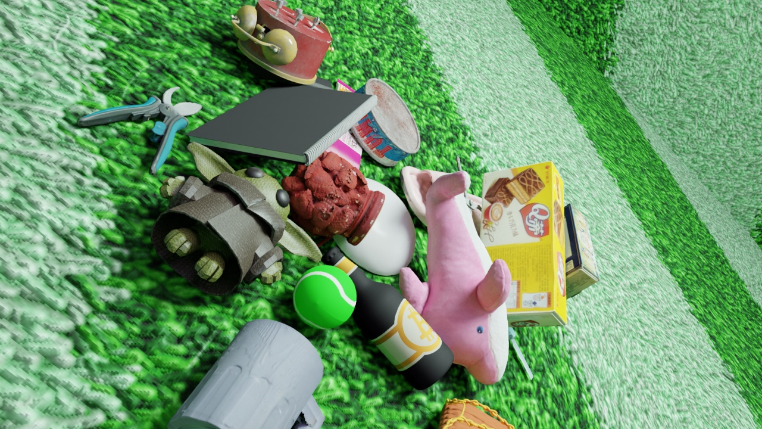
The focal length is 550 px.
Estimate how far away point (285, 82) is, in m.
0.78
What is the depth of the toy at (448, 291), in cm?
67.7
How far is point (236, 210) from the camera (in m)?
0.49
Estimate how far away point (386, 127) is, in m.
0.81
